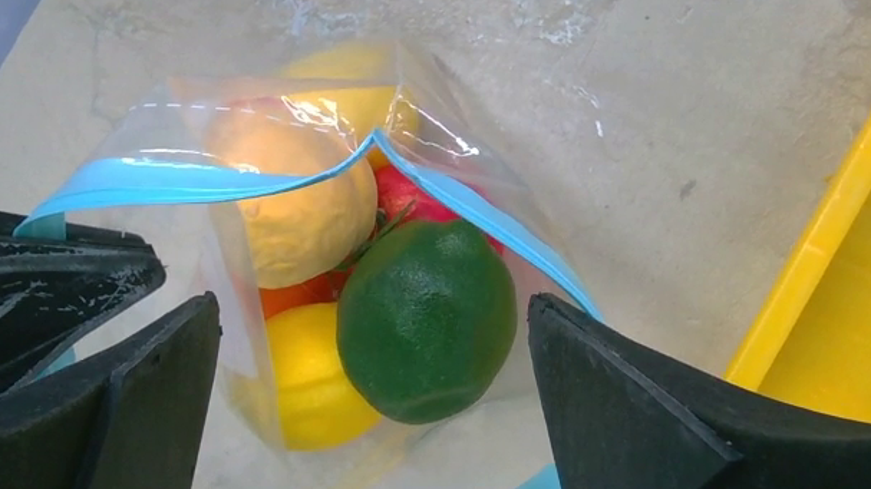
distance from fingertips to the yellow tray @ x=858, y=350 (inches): 9.7
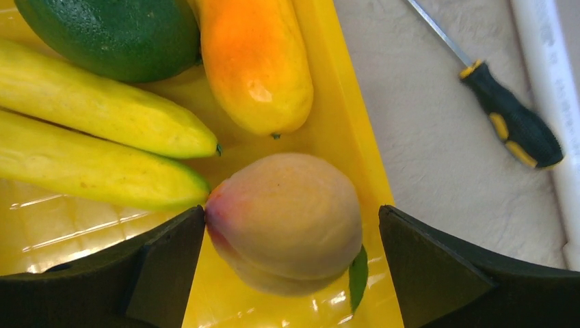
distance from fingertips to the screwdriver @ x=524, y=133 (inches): 7.8
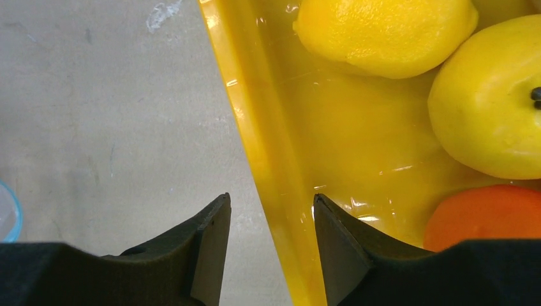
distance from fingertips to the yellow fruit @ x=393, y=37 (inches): 4.0
